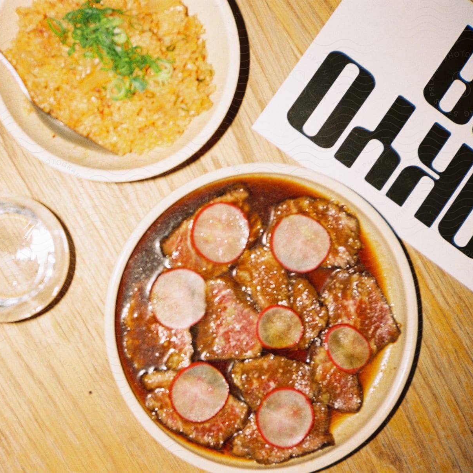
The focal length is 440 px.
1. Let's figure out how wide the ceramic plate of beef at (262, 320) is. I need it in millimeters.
194 mm or so.
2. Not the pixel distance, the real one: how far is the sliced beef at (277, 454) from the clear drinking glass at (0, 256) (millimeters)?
My estimate is 214 mm.
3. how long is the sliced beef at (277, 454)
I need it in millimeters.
It comes to about 61 mm.
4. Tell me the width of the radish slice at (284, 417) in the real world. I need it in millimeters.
About 37 mm.
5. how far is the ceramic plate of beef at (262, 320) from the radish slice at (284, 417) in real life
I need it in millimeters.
Approximately 61 mm.
